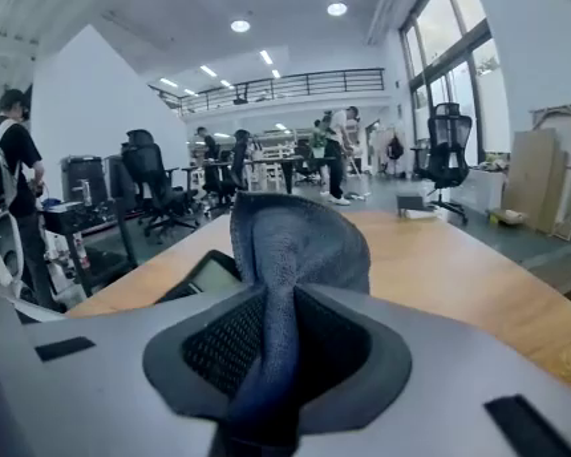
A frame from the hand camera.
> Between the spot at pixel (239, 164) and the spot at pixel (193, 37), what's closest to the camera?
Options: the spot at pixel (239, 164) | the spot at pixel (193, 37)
the spot at pixel (239, 164)
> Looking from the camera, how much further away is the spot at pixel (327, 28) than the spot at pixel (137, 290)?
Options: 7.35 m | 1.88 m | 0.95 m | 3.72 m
3.72 m
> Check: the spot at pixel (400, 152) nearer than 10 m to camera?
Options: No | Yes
Yes
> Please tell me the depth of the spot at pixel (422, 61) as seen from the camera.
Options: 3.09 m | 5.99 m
3.09 m
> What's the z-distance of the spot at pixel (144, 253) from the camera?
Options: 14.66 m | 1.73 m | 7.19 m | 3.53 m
1.73 m
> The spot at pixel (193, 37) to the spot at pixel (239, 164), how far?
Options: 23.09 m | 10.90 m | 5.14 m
5.14 m
